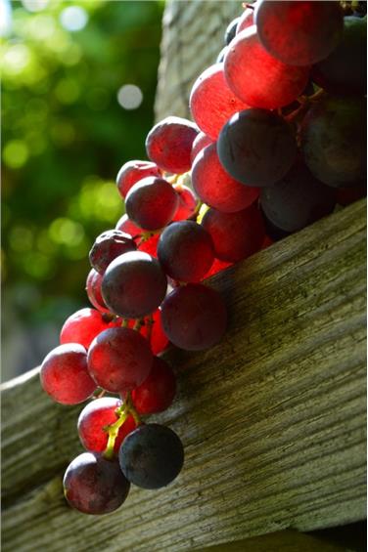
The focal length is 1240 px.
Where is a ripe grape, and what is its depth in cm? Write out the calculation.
Location: (261, 73)
Edges: (228, 48), (295, 99)
Span in the image = √((295 − 228)² + (99 − 48)²) = 84 px
Physical span ≈ 1.9 cm
Distance = focal length × physical span / span in the image = 1240 × 1.9 / 84 = 28.0 cm
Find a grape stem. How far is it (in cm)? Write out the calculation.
Location: (118, 424)
Edges: (104, 457), (129, 392)
Span in the image = √((129 − 104)² + (457 − 392)²) = 70 px
Physical span ≈ 1.8 cm
Distance = focal length × physical span / span in the image = 1240 × 1.8 / 70 = 31.9 cm
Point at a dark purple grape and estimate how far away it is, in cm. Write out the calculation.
Location: (256, 148)
Edges: (223, 127), (290, 167)
Span in the image = √((290 − 223)² + (167 − 127)²) = 78 px
Physical span ≈ 1.7 cm
Distance = focal length × physical span / span in the image = 1240 × 1.7 / 78 = 27.0 cm
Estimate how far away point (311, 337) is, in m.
0.283
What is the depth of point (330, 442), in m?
0.278
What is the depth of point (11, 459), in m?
0.422
